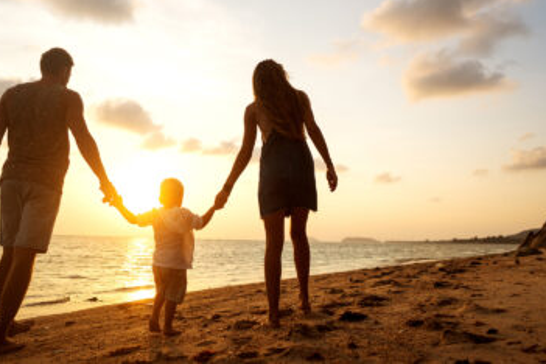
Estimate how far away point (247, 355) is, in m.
2.92
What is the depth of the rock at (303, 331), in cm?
332.6
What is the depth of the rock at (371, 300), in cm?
480.3
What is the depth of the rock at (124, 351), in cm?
342.5
